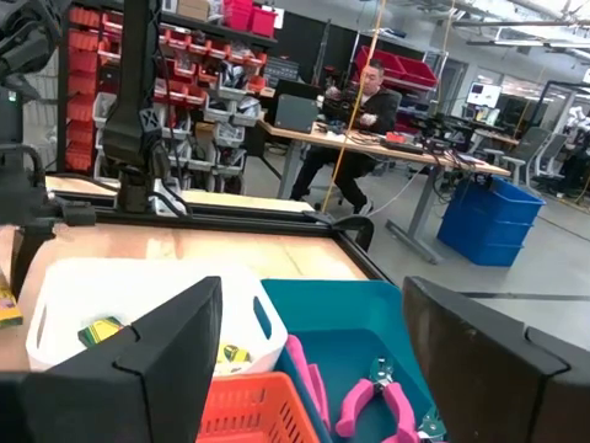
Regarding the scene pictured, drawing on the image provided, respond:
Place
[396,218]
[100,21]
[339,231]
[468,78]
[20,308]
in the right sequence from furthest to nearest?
[468,78] → [396,218] → [100,21] → [339,231] → [20,308]

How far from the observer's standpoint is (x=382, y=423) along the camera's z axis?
0.375 metres

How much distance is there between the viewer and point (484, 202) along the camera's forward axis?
3.088 metres

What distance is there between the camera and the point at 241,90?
2111 mm

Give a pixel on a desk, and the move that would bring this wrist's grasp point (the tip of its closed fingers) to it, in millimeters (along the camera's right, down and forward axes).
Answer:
(466,160), offset (1209, -452, 2787)

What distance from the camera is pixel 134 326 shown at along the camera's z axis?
7.2 centimetres

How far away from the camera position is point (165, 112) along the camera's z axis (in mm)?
2081

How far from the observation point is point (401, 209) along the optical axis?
12.973ft

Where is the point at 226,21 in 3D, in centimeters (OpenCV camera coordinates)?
(-35.3, -102.8, 203.0)

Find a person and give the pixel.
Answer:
[379,108]

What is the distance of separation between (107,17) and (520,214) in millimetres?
3011

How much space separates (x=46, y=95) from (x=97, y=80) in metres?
0.339

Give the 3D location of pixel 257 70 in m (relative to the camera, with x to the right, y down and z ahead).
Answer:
(-0.206, -0.815, 2.149)

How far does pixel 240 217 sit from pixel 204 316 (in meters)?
0.645

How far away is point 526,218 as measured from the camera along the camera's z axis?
121.90 inches

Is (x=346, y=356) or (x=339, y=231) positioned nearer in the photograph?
(x=346, y=356)

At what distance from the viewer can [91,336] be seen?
1.133ft

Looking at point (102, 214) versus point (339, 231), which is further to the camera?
point (339, 231)

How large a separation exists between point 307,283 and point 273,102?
1966mm
